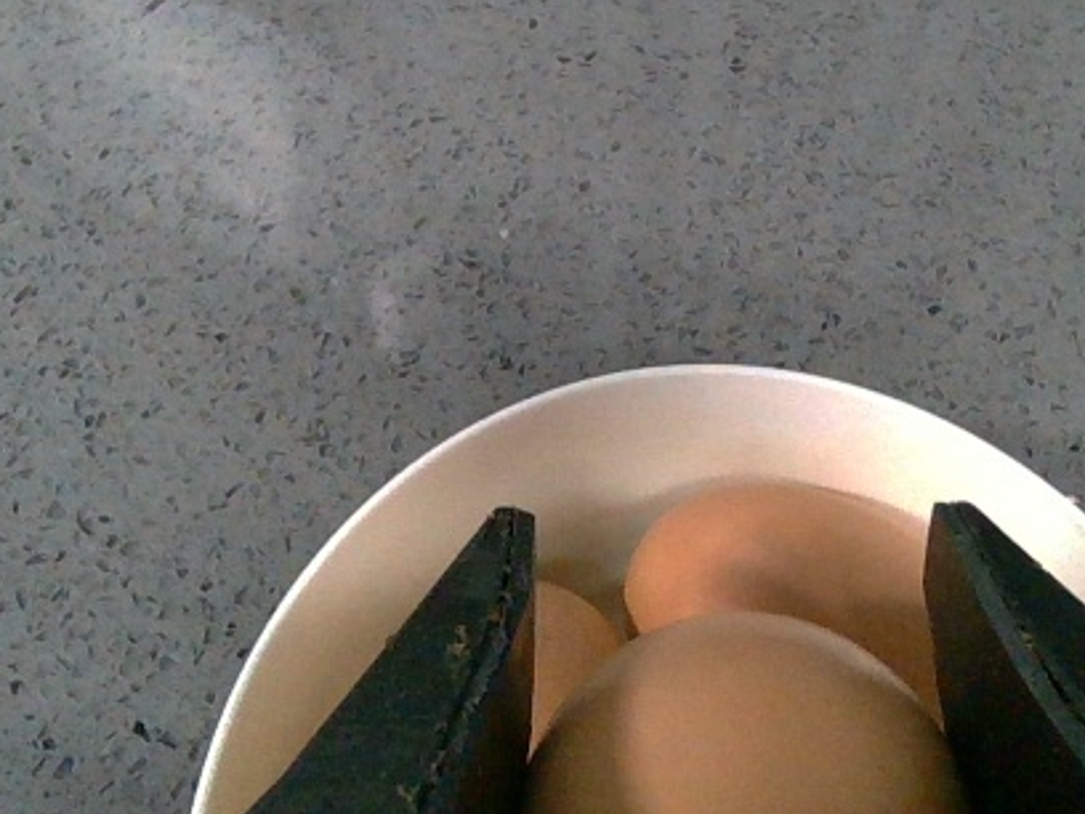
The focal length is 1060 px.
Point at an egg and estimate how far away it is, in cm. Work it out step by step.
Position in the image: (743, 778)
Opposite edges: (530, 771), (953, 771)
Apparent span = 953 - 530 = 423 px
Physical span ≈ 3.3 cm
Distance = focal length · physical span / apparent span = 1060 · 3.3 / 423 = 8.3 cm
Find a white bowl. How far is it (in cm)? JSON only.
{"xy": [597, 453], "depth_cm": 14.6}
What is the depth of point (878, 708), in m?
0.083
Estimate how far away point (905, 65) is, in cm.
25.7
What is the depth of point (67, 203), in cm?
22.5
